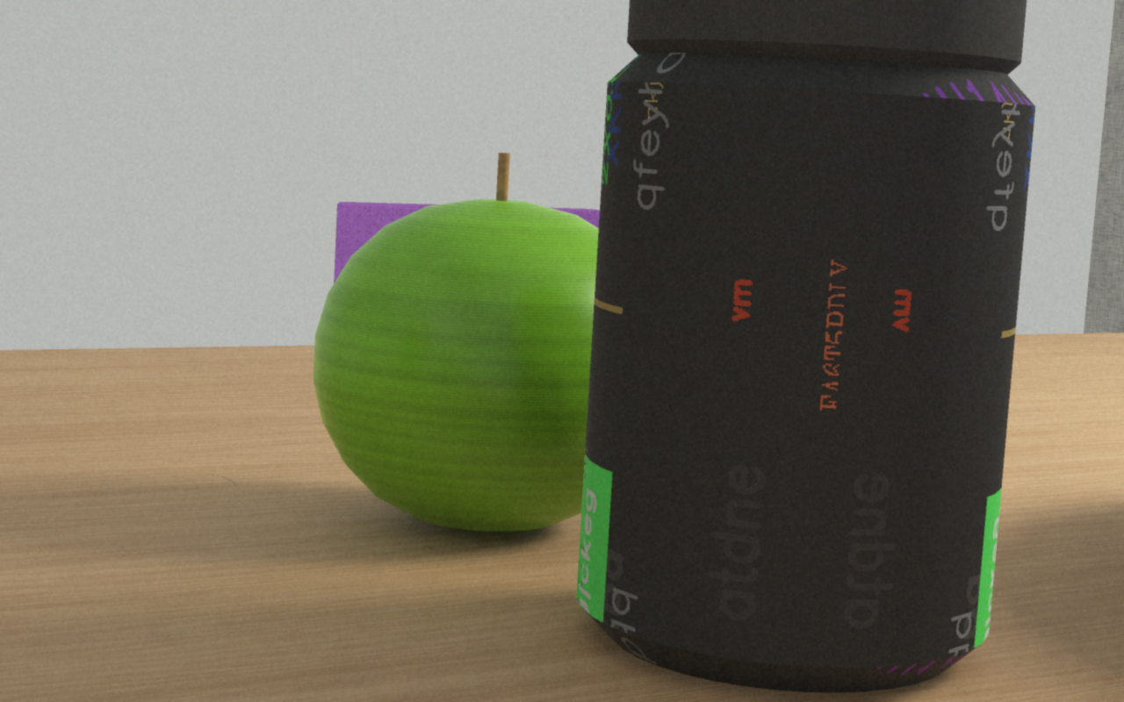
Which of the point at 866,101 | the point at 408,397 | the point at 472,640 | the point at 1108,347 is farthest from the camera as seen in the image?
the point at 1108,347

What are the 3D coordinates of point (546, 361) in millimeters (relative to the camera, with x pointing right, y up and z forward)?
(-3, -2, 365)

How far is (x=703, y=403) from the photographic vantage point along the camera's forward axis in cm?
29.1

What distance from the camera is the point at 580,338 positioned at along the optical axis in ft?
1.207

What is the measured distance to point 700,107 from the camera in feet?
0.942

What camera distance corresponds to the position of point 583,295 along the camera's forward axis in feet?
1.218

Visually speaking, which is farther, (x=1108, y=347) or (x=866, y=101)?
(x=1108, y=347)

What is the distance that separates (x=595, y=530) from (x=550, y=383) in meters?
0.059

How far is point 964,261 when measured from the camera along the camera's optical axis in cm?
28.9

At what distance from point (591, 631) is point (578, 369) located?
6.2 centimetres

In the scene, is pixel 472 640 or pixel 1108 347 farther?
pixel 1108 347

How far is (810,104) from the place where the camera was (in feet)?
0.920

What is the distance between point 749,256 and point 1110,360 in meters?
0.548

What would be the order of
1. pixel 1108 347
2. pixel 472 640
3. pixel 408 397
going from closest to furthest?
pixel 472 640
pixel 408 397
pixel 1108 347

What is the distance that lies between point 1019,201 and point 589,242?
106 mm

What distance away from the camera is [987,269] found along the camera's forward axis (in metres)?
0.293

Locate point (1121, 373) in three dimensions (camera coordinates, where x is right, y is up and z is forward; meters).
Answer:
(0.225, -0.009, 0.749)

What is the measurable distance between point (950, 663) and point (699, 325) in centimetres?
7.2

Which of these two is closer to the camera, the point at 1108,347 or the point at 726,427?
the point at 726,427

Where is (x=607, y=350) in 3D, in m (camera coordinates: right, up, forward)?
(0.007, 0.000, 0.308)

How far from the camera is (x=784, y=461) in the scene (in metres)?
0.287

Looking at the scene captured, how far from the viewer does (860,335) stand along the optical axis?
285 mm
